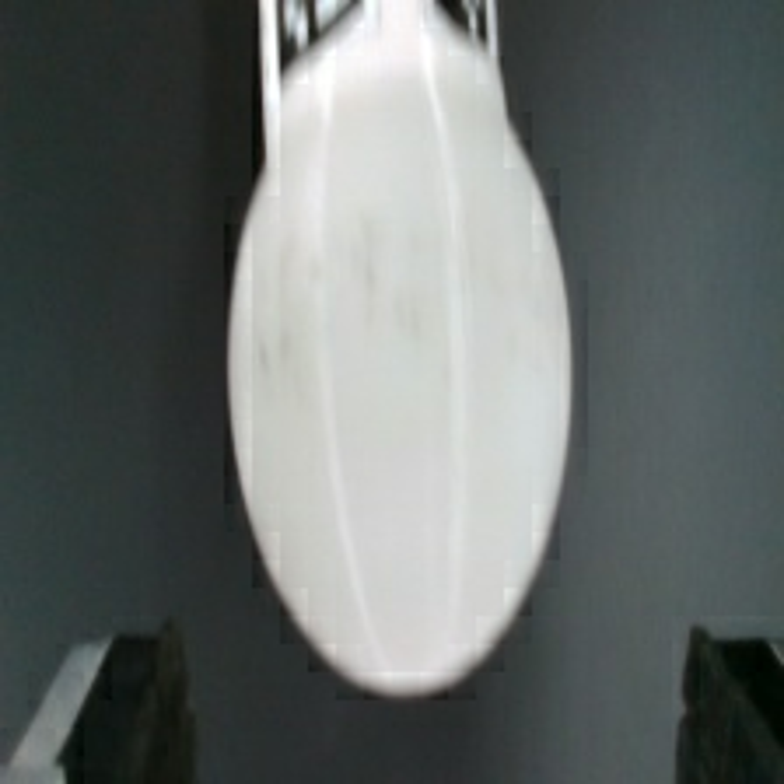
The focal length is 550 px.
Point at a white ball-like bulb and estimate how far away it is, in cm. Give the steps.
Pixel: (397, 369)
Edge pixels: (229, 348), (568, 348)
Size in the image = 568 - 229 = 339 px
Real size: about 5.3 cm
Distance from the camera = focal length * real size / size in the image = 550 * 5.3 / 339 = 8.6 cm
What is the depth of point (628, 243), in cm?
14.0
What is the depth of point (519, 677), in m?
0.133
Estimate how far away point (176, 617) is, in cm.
12.7
